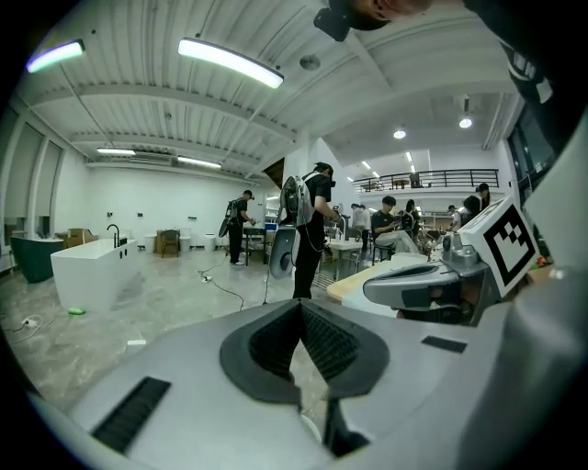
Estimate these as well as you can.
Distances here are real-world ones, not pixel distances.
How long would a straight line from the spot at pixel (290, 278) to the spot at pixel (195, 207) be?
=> About 3.97m apart.
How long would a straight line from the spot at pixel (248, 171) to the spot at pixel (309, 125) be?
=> About 2.96m apart.
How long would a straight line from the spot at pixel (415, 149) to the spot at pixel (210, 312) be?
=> About 9.31m apart.
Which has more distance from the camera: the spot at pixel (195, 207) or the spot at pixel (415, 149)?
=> The spot at pixel (415, 149) is the farther one.
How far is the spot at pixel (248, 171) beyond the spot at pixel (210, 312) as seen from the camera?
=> 3.22m.
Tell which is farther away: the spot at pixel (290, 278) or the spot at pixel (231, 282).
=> My answer is the spot at pixel (290, 278).
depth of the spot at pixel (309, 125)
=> It's roughly 2.15m from the lens.
